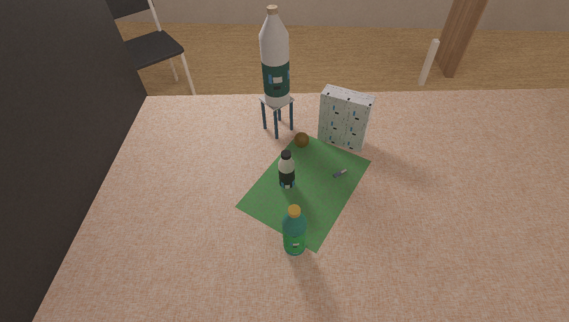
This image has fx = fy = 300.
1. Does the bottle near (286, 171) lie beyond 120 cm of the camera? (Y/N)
N.
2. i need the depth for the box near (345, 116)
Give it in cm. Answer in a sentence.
The depth is 100.0 cm.
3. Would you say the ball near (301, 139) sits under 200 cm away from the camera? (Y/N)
Y.
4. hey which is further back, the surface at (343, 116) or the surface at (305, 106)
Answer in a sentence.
I'd go with the surface at (305, 106).
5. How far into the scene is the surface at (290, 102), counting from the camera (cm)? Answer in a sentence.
I'd say 106.2 cm.
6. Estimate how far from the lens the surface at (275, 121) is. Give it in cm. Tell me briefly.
107.3 cm from the camera.
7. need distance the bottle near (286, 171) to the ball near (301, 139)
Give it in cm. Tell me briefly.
Close to 20.0 cm.
